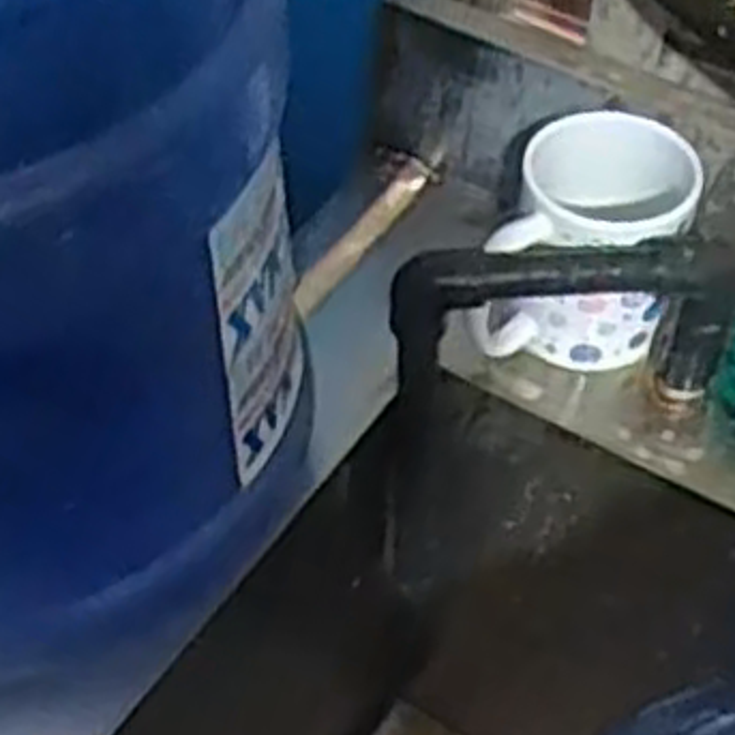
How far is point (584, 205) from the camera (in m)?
0.620
